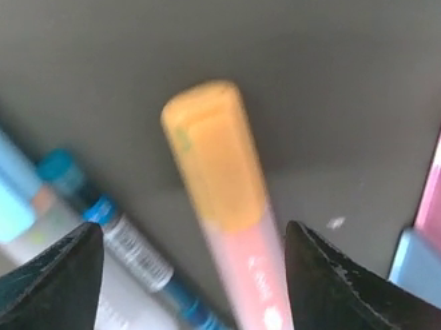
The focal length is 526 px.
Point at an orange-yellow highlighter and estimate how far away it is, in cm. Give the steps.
Position in the image: (227, 213)
Edge pixels: (205, 235), (273, 214)
Size in the image = sqrt((273 - 205)^2 + (235 - 214)^2) = 71 px
Actual size: about 2.3 cm
Depth = focal length * actual size / size in the image = 526 * 2.3 / 71 = 17.0 cm
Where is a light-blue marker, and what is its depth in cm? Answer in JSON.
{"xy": [0, 192], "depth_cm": 14.3}
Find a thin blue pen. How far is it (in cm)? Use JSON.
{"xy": [154, 273], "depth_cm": 17.8}
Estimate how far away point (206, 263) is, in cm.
19.1
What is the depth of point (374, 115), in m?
0.178
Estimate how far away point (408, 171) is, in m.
0.192
